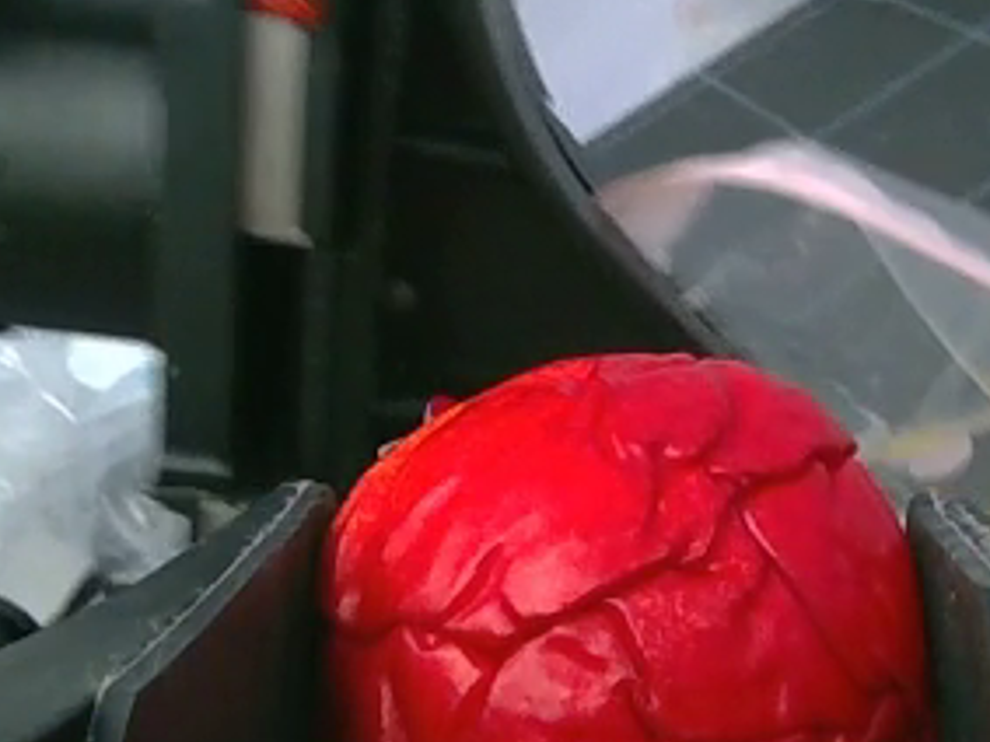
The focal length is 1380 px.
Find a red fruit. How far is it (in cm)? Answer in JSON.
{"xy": [631, 726], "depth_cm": 11.1}
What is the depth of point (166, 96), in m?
0.17
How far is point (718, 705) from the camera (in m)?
0.11
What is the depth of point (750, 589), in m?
0.12
